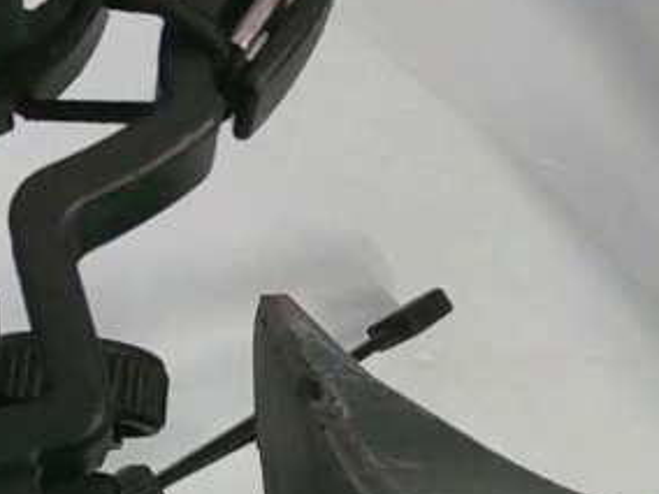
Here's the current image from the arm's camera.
Quick one: depth of the spot at pixel (567, 432) (metres)? Answer in JSON.
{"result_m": 0.294}

Give the depth of the spot at pixel (437, 226) relative to the camera. (Unit: metres) Answer in JSON.
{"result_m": 0.297}

How far apart, point to point, are the spot at pixel (567, 35) and the spot at pixel (567, 432) (metres)? Answer in JSON.
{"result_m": 0.121}

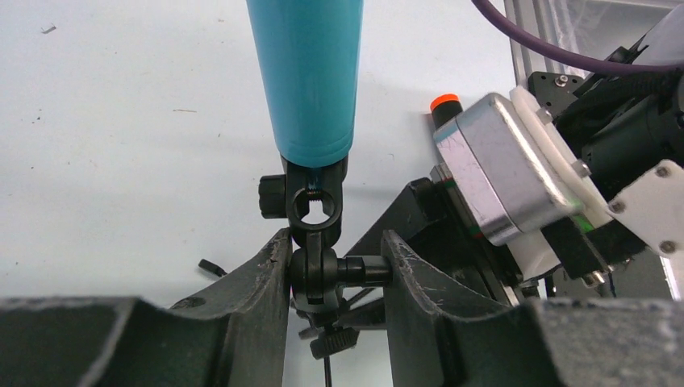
Quick one: depth of the spot at pixel (336, 236) (metres)? Answer in JSON.
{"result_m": 0.134}

Give the depth of the spot at pixel (472, 303) relative to the camera. (Unit: metres) Answer in JSON.
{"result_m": 0.072}

How far apart, point to point, are the spot at pixel (569, 226) and the spot at pixel (183, 319) (metres)? Answer in JSON.
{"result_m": 0.100}

